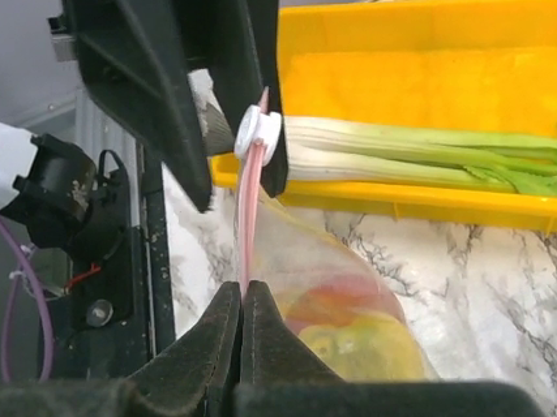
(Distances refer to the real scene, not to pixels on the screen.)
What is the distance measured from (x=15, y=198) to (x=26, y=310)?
0.172 m

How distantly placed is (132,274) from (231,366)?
0.479 metres

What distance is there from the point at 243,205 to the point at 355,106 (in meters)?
0.453

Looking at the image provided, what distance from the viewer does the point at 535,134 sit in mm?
492

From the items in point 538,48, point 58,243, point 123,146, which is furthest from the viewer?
point 123,146

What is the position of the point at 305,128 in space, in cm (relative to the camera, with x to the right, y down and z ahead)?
(2.3, -6.9, 44.8)

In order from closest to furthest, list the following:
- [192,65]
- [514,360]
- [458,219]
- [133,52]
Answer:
[133,52] → [192,65] → [514,360] → [458,219]

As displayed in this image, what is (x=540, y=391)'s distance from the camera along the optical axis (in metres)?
0.380

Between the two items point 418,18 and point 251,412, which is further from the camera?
point 418,18

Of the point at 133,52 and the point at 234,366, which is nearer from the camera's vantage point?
the point at 234,366

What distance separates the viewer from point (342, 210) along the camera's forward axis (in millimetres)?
509

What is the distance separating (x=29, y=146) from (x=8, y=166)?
29mm

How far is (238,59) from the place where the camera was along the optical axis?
175mm

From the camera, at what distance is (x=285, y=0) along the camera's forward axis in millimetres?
698

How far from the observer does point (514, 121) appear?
505 mm

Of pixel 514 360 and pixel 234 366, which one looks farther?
pixel 514 360

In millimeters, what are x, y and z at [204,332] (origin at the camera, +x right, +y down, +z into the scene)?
(-15, 25, 100)

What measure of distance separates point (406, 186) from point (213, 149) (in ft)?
0.639

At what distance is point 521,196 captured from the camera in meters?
0.399

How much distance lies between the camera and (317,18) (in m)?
0.596

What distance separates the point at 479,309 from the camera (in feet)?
1.392

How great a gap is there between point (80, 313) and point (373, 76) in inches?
16.38

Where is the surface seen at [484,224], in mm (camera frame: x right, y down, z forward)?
(183, 15, 459)
